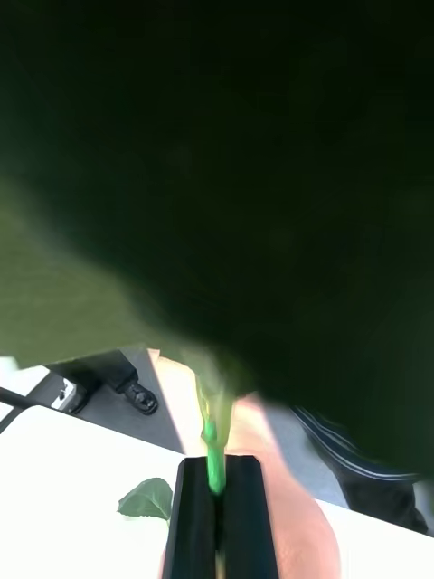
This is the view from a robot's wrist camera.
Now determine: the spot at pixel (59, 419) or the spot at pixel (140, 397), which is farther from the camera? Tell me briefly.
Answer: the spot at pixel (140, 397)
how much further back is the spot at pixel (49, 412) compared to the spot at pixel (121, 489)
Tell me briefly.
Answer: Around 0.239 meters deeper.
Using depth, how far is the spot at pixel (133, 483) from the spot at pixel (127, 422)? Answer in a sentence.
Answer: It's about 1.204 meters.
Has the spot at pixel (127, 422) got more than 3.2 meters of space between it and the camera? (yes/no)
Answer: No
